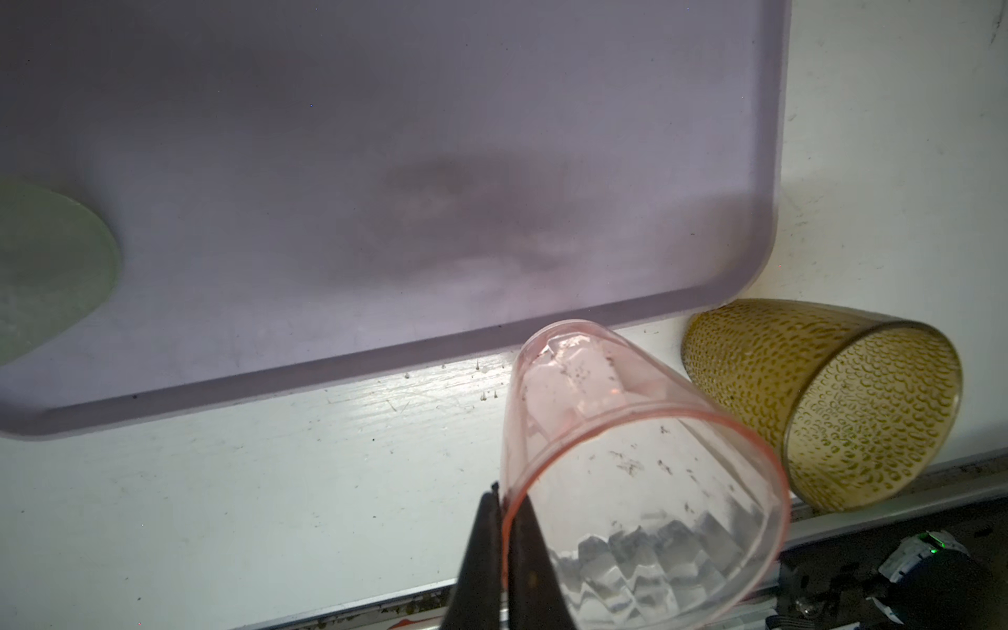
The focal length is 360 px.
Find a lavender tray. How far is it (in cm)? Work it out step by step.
Location: (382, 163)
Opposite edges: (103, 219), (776, 219)
Size in pixels = 776 - 103 = 673 px
Real size ~ 29.9 cm
Distance from the camera = focal length * real size / size in pixels = 360 * 29.9 / 673 = 16.0 cm
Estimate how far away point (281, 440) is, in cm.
18.2
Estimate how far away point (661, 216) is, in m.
0.173
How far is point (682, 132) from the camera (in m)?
0.164
